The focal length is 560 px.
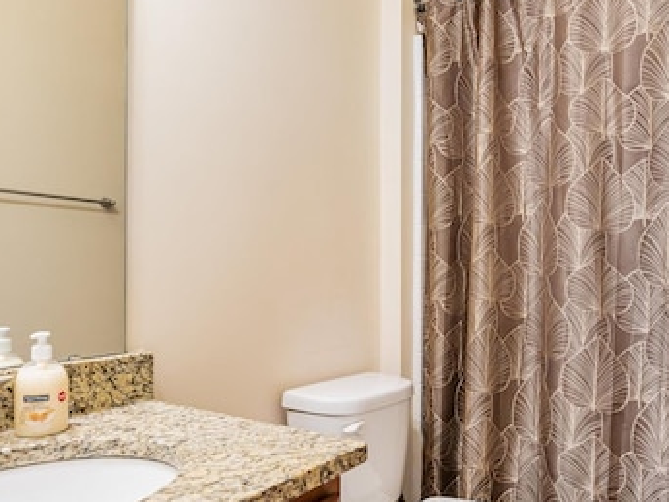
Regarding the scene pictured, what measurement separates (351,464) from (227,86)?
3.13 feet

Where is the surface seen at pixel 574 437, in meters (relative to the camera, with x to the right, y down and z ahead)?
(0.70, 0.54, 1.57)

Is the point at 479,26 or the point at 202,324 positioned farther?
the point at 479,26

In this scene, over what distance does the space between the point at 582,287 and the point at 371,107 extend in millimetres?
894

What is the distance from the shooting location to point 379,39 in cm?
194

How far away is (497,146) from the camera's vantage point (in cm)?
176

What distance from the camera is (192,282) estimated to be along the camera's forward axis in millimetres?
1304

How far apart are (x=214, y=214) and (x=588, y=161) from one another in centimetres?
105

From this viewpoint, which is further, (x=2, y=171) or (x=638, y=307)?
(x=638, y=307)

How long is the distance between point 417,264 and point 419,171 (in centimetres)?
32

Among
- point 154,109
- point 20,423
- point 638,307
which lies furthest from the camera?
point 638,307

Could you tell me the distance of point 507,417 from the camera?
67.3 inches

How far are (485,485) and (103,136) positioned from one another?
1.44 meters

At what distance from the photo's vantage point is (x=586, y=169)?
1578 millimetres

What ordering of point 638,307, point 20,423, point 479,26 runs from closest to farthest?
point 20,423, point 638,307, point 479,26

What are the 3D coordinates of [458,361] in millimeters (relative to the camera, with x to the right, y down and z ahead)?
(418, 368, 1829)

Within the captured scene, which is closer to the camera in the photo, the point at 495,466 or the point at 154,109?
the point at 154,109

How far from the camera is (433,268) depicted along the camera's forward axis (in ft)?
6.05

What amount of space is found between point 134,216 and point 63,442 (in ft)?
1.57

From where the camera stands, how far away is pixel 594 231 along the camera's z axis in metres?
1.56

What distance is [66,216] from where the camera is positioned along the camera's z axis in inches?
44.0

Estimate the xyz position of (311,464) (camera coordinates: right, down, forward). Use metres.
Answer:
(-0.03, 0.30, 0.78)

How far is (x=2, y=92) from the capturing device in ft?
3.41
